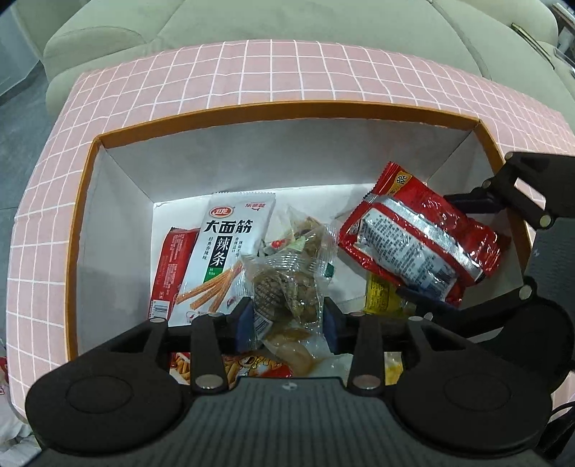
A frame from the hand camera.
distance camera the point at (262,132)
Answer in a sentence.
It's 0.172 m away.

The point at (414,250) — depth? Tell me briefly.
Roughly 0.166 m from the viewpoint.

What's the z-distance of the point at (471,161) from the camera? Tell me briefly.
Somewhere near 0.179 m.

depth from camera for the point at (260,287)
Answer in a sentence.
The point at (260,287) sits about 0.144 m away.

